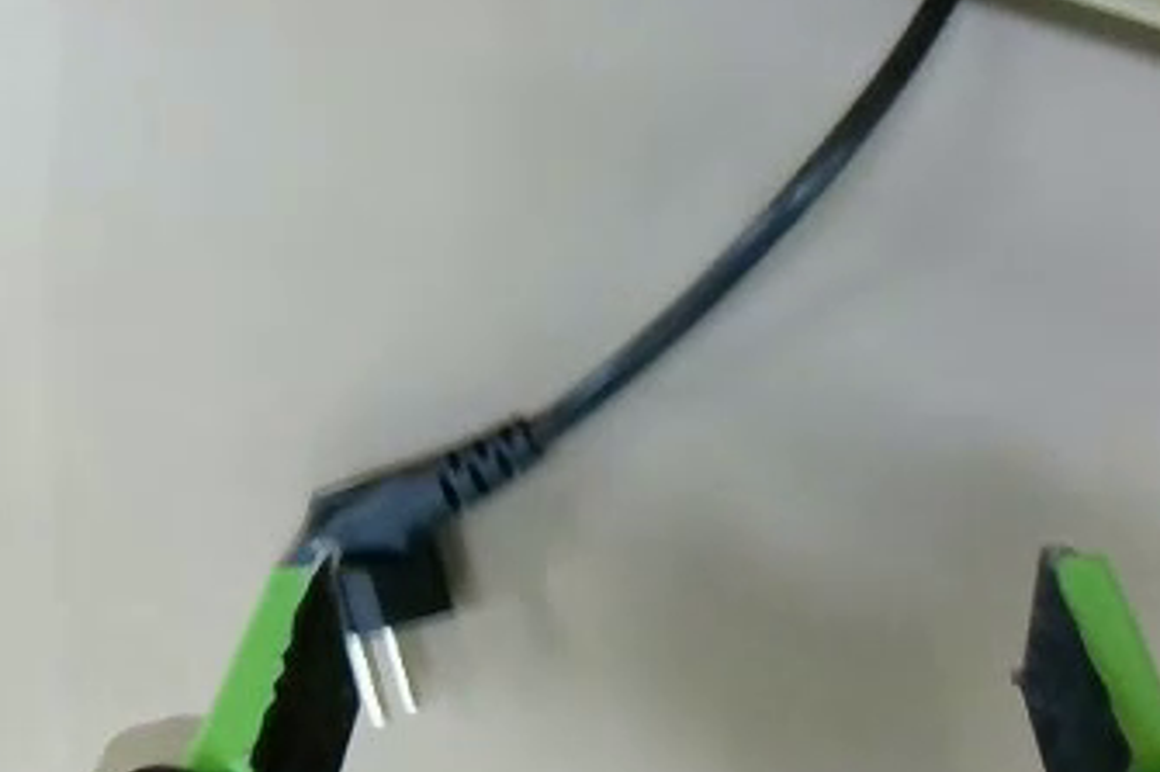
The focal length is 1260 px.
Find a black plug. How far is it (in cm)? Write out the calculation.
Pixel: (375, 524)
Opposite edges: (312, 502), (448, 570)
Size in pixels = √((448 − 312)² + (570 − 502)²) = 152 px
Real size ≈ 3.3 cm
Distance = focal length × real size / size in pixels = 1260 × 3.3 / 152 = 27.4 cm
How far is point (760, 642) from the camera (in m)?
0.25
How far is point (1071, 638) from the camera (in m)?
0.12
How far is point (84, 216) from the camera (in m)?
0.32
